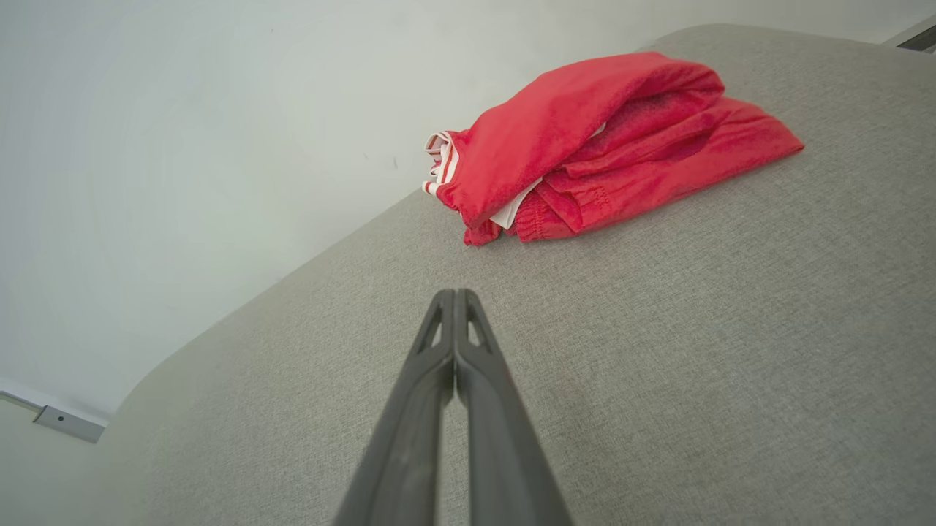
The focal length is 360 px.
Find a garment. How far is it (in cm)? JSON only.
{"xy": [599, 146], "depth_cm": 23.7}
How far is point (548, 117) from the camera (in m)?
0.240
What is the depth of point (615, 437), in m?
0.163
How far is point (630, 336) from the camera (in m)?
0.187
